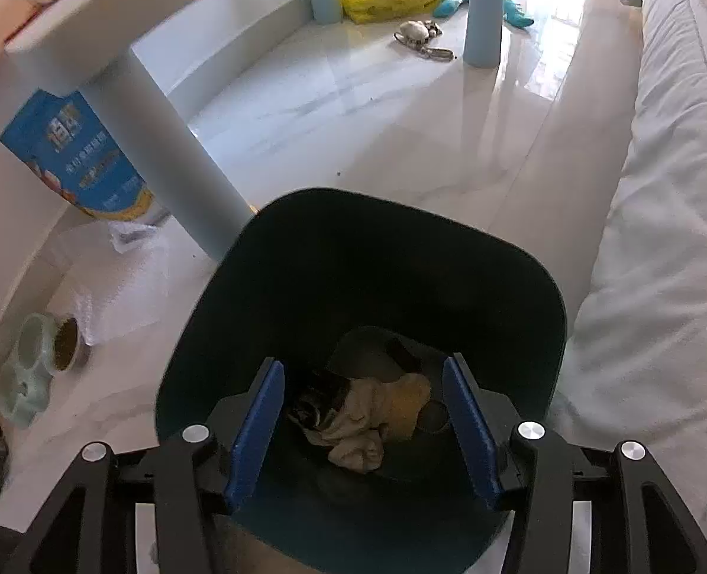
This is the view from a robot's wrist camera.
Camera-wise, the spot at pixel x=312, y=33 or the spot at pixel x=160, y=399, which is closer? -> the spot at pixel x=160, y=399
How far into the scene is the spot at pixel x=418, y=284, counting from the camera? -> about 30.4 cm
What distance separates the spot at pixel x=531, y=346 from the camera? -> about 21.9 cm
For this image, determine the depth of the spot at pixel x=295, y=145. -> about 63.5 cm
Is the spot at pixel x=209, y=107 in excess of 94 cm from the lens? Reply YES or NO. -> NO
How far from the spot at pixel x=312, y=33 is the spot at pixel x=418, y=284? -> about 83.5 cm
